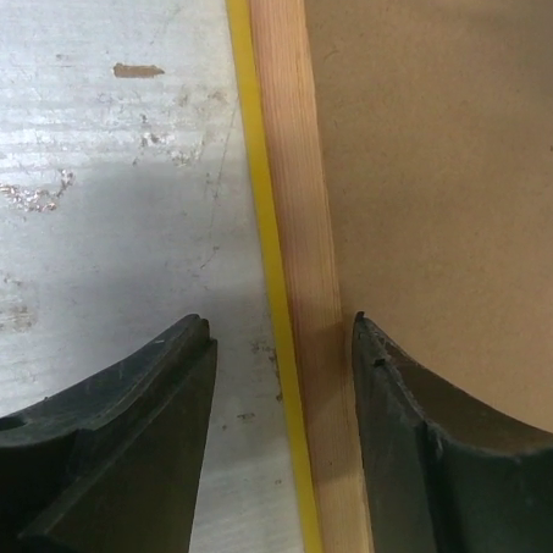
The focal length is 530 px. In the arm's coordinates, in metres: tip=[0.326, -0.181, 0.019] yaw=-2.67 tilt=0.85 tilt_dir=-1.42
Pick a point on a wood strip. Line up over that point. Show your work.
Wood strip: pixel (276, 21)
Going straight down, the gripper lands at: (277, 325)
Error right in the picture: about -0.002 m
Error up in the picture: about 0.081 m
Picture right, in the arm's axes = (cos(yaw), sin(yaw)) = (cos(-2.67), sin(-2.67)) = (-0.891, -0.454)
Picture up, in the arm's axes = (-sin(yaw), cos(yaw)) = (0.454, -0.891)
Move = error right * picture right + error up * picture up = -0.002 * (-0.891, -0.454) + 0.081 * (0.454, -0.891) = (0.039, -0.071) m
Goal = tip + move = (0.326, -0.181) + (0.039, -0.071) = (0.365, -0.252) m
Distance to move = sqrt(0.039^2 + (-0.071)^2) = 0.081 m
Already lined up (within 0.02 m)? 0.081 >= 0.02, so no
